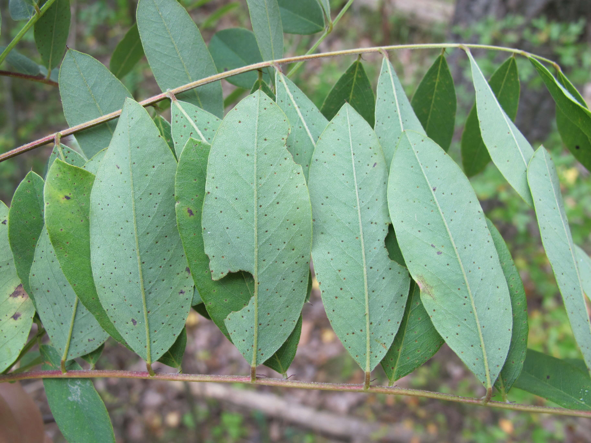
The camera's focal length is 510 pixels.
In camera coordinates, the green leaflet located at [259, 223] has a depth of 3.6 inches.
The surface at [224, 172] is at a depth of 3.6 inches.
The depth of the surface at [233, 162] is 3.6 inches.
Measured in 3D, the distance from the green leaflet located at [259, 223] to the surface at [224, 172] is 0.4 inches.
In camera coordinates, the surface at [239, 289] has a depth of 3.8 inches.
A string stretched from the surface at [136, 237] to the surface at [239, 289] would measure 0.8 inches.
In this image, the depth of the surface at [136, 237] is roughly 3.6 inches.
